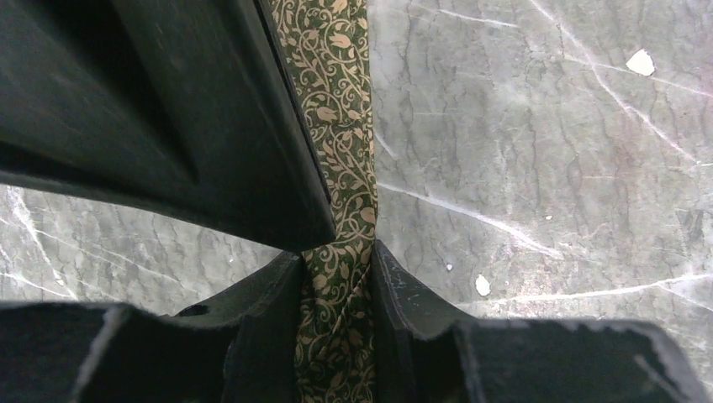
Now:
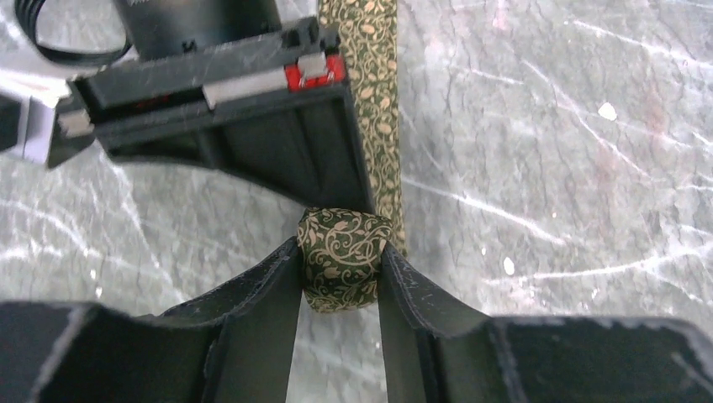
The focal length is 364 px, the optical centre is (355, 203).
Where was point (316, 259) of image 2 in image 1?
moved
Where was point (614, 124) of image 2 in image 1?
[649, 82]
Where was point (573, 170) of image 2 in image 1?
[581, 153]
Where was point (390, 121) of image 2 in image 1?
moved
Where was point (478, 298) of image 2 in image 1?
hidden
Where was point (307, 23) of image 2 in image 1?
moved
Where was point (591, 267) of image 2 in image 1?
[595, 287]
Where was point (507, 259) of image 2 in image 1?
[480, 277]
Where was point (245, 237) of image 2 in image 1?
[156, 249]
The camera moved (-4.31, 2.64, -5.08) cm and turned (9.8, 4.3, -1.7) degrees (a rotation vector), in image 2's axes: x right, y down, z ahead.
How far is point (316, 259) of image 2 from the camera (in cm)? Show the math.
Match in image 1: it moved, so can't triangulate
Depth ~ 13.7 cm
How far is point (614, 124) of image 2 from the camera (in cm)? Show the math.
Match in image 1: (649, 82)
Lens distortion: small
Without the rotation = (649, 82) rotated by (-9.8, -4.3, 1.7) degrees = (599, 160)
Shift in y = 160 - 124 = 36 px
Pixels from centre = 160 - 203 = -43 px
Depth = (focal length * move down - pixels from centre * move ahead) / shift = (364 * 2.64 - (-43) * (-5.08)) / 36 = (960.96 - 218.44) / 36 = 742.52 / 36 = 20.6 cm
